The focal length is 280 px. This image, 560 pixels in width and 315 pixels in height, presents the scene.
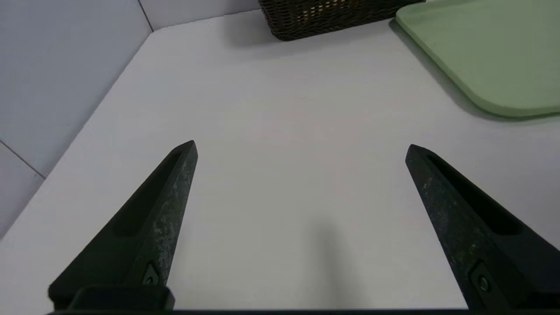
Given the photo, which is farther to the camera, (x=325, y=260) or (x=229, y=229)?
(x=229, y=229)

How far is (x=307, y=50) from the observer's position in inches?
15.31

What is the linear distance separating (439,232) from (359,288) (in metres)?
0.083

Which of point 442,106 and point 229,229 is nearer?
point 229,229

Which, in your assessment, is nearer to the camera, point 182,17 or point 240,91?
point 240,91

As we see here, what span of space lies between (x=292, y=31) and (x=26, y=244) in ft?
1.271

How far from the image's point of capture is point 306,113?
0.288 meters

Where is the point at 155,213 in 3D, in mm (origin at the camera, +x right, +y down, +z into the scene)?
(-36, 16, 80)

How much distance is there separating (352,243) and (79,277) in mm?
155

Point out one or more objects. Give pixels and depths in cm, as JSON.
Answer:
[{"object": "tray", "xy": [489, 53], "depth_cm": 30.6}]

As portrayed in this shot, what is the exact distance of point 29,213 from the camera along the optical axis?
256 mm

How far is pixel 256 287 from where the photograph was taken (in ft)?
0.571

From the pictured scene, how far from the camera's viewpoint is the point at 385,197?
0.666ft

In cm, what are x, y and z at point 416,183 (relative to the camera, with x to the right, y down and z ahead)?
(5.6, 1.0, 11.5)

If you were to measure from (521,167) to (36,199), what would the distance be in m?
0.414

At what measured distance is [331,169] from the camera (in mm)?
230

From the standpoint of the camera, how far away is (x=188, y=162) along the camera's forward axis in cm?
11.1

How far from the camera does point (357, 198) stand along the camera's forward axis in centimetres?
20.6
